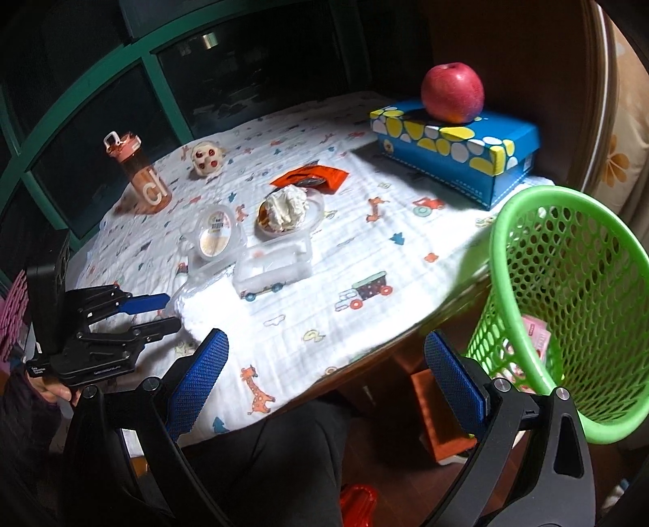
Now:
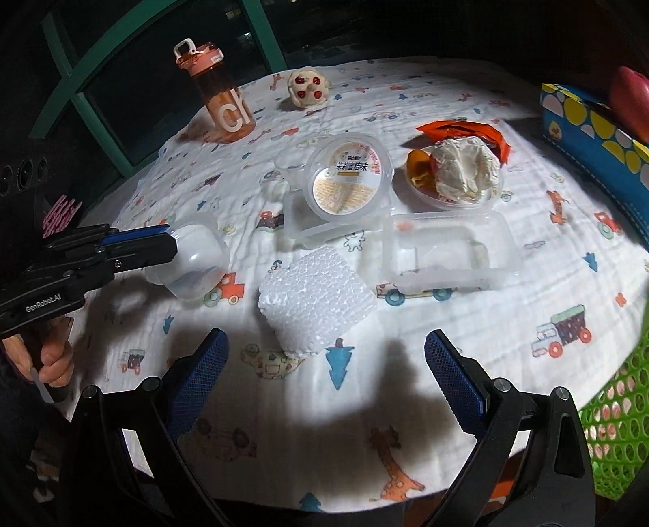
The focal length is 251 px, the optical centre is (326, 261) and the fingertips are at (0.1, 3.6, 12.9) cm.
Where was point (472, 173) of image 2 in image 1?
[285, 211]
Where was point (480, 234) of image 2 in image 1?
[305, 247]
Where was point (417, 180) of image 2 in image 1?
[263, 223]
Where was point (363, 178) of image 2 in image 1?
[222, 232]
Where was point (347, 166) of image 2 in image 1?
[216, 225]
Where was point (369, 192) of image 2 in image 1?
[226, 239]
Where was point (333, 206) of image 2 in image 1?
[210, 251]
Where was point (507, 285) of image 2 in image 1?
[316, 272]
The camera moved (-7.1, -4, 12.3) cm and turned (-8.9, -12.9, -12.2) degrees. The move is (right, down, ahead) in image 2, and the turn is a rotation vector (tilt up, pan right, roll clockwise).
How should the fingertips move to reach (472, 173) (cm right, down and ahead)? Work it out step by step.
Match in image 1: (285, 211)
Lens distortion: too large to triangulate
Depth by eye ≈ 14.8 cm
Right of the camera ≈ 10.4 cm
Down from the camera ≈ -6.3 cm
From the fingertips = (right, down, depth) - fingertips = (10.4, -6.3, 14.8) - (0.1, 3.6, 12.9) = (10.3, -9.9, 1.9) cm
Between the fingers? no
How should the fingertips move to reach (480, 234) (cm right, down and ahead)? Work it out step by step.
Match in image 1: (305, 247)
Lens distortion: too large to triangulate
Depth by eye ≈ 16.8 cm
Right of the camera ≈ 12.0 cm
Down from the camera ≈ -2.1 cm
From the fingertips = (right, down, depth) - fingertips = (12.0, -2.1, 16.8) - (0.1, 3.6, 12.9) = (11.9, -5.7, 3.9) cm
Between the fingers? no
